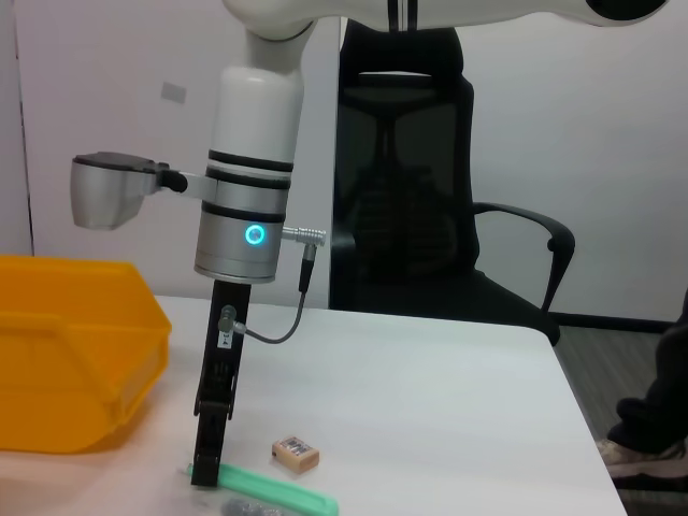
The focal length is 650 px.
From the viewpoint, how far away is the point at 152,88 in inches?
32.10

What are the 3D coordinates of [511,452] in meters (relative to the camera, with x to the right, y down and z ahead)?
(0.142, 0.156, 0.535)

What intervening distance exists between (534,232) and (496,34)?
0.787 meters

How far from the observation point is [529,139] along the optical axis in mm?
2542

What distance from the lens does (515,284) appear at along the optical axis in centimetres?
273.3

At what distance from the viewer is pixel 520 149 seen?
2.556 meters

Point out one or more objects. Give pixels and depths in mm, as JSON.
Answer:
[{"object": "eraser", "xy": [296, 453], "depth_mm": 497}, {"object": "office chair", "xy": [430, 192], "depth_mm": 1876}, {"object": "green stick", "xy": [275, 492], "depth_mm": 460}]

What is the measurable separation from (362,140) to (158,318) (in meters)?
1.339

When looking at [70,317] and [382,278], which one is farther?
[382,278]

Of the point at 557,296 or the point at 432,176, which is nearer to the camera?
the point at 432,176

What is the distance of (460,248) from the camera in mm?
1905

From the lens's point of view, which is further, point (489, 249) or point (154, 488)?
point (489, 249)

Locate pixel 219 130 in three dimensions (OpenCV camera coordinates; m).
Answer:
(-0.077, -0.086, 0.436)

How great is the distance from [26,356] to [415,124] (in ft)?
4.966

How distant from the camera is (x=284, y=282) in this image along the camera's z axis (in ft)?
2.883

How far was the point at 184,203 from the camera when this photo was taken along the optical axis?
0.856 m

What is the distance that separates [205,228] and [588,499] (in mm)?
335

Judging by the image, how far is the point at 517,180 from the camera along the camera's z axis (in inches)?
102.07
